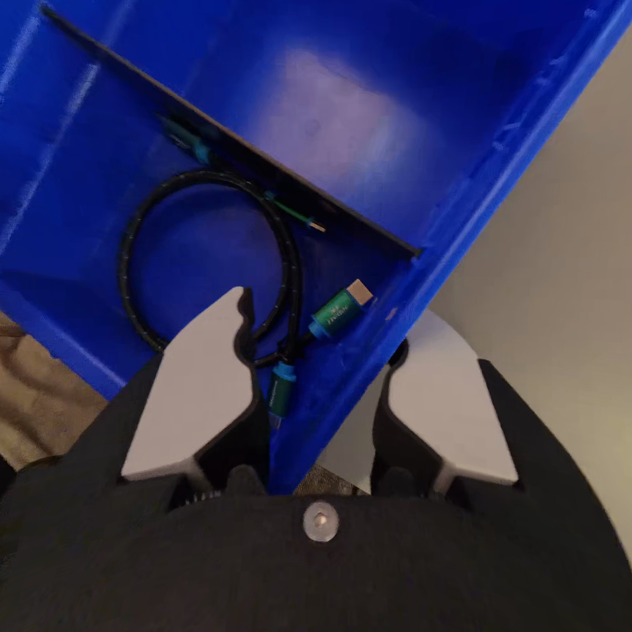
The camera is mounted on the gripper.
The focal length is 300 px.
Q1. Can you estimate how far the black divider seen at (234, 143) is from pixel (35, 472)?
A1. 8.0 inches

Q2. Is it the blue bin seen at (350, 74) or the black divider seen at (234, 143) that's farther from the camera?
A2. The blue bin

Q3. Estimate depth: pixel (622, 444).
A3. 6.2 inches

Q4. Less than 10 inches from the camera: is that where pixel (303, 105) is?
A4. Yes

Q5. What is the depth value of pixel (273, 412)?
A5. 6.9 inches

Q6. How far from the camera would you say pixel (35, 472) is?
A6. 6.6 inches

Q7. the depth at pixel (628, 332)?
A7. 6.2 inches

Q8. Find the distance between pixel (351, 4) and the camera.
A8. 7.0 inches

